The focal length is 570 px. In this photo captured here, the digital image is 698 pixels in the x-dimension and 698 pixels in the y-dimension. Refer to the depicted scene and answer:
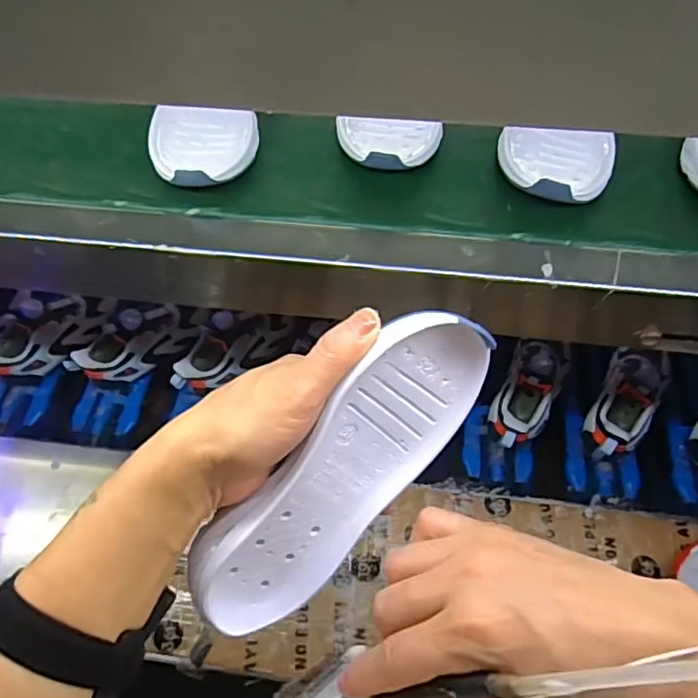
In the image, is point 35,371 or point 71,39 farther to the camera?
point 71,39

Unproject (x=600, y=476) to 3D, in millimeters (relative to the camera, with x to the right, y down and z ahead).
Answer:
(323, 164, 737)

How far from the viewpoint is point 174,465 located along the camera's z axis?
0.283 m

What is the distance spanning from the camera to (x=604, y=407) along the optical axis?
71.4 cm

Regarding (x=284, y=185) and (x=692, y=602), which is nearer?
(x=692, y=602)

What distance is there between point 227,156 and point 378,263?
153 millimetres

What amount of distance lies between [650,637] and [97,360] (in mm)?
700

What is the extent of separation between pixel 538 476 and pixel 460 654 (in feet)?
2.230

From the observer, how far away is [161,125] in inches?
18.72

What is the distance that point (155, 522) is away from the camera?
0.931ft

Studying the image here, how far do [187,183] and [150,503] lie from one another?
0.838ft

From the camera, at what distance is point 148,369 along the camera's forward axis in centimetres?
81.8

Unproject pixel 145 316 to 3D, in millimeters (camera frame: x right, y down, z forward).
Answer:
(-279, -45, 785)

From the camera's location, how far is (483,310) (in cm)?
80.9

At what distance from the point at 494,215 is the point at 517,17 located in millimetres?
186

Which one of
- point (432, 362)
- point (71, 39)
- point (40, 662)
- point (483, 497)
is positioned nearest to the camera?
point (40, 662)

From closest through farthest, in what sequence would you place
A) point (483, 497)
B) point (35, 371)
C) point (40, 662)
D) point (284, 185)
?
point (40, 662) < point (284, 185) < point (483, 497) < point (35, 371)

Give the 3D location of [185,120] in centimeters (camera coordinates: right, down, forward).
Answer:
(-13.8, -19.3, 48.4)

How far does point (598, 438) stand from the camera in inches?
27.57

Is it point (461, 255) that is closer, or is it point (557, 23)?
point (461, 255)

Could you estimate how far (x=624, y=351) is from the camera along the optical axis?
785 mm

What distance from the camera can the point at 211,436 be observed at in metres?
0.285

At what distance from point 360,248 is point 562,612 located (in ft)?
0.926
